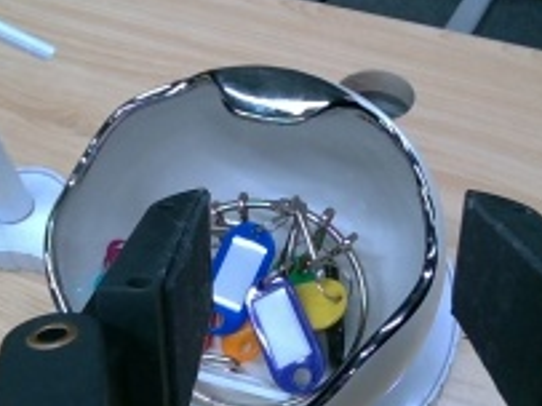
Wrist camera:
Ranking pixel (x=471, y=110) and the key tags at (x=279, y=329) by distance from the camera, which comes out farther? -> Pixel (x=471, y=110).
Need depth of pixel (x=479, y=292) from the camera. (Unit: inches) -> 3.7 inches.
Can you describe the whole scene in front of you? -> My black gripper fingers are positioned over a white, wavy-rimmed container on a light wood-grain tabletop. Inside it are metal rings and plastic tags in blue, yellow, orange and other colours. Behind the container there is a round dark hole in the tabletop, and parts of other white objects show at the left edge.
Which has the larger distance to the camera, pixel (x=444, y=89) or pixel (x=126, y=207)? -> Pixel (x=444, y=89).
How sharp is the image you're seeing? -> Slightly blurry and low resolution.
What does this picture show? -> A white container with a shiny silver rim sits on a wooden surface, holding colourful key tags and metal rings, with dark gripper fingers in the foreground.
Please identify which of pixel (x=121, y=273) and pixel (x=212, y=391) is nearest the camera. -> Pixel (x=121, y=273).
